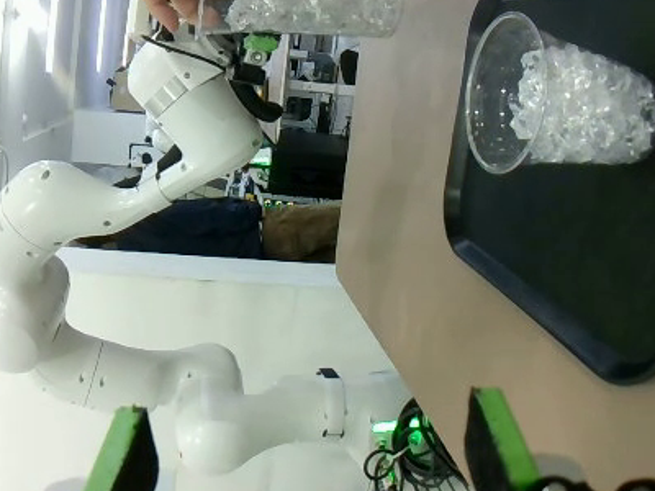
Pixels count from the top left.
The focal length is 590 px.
The distance from the camera to the point at 257,331 is 6 feet.
From the lens, the point at 140,280 is about 6 feet away.
Straight-line distance, the point at 529,236 to the point at 140,280: 5 feet.
Out of the point at 77,99 and the point at 285,488, the one further from the camera is the point at 77,99.
The direct distance between the point at 257,331 and the point at 285,488 works out to 2 feet.
From the lens, the point at 408,398 is about 3 feet away.
In camera coordinates, the point at 172,265 has a depth of 7 feet.
